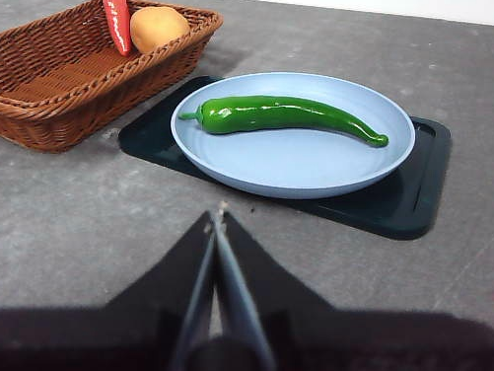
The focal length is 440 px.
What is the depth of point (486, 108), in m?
0.442
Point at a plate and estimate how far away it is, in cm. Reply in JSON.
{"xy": [286, 162], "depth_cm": 36.2}
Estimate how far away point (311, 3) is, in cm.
74.8
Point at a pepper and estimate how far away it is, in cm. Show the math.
Position in the image: (286, 115)
Edge pixels: (196, 111), (366, 123)
Apparent size = √((366 − 196)² + (123 − 111)²) = 170 px
Real size ≈ 14.5 cm
Depth = focal length × real size ÷ apparent size = 440 × 14.5 ÷ 170 = 37.5 cm
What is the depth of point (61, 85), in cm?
47.9
